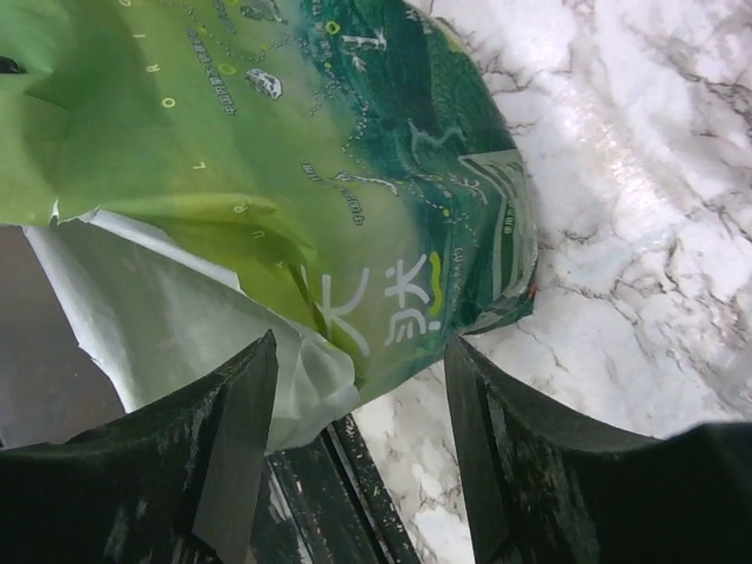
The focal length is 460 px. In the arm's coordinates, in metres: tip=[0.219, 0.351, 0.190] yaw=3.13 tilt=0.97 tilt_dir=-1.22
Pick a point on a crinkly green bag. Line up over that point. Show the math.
Crinkly green bag: pixel (228, 170)
Going straight down, the gripper lands at: (369, 343)
Gap right in the picture ≈ -0.027 m
Gap up in the picture ≈ 0.053 m
Picture right, in the arm's axes = (cos(yaw), sin(yaw)) = (cos(3.13), sin(3.13)) = (-1.000, 0.012)
Picture up, in the arm's axes = (-sin(yaw), cos(yaw)) = (-0.012, -1.000)
Move = gap right × picture right + gap up × picture up = -0.027 × (-1.000, 0.012) + 0.053 × (-0.012, -1.000) = (0.026, -0.053) m
Goal = tip + move = (0.219, 0.351) + (0.026, -0.053) = (0.245, 0.298) m
Length of the move = √(0.026² + (-0.053)²) = 0.059 m
Lined up already (within 0.02 m)? 0.059 ≥ 0.02, so no
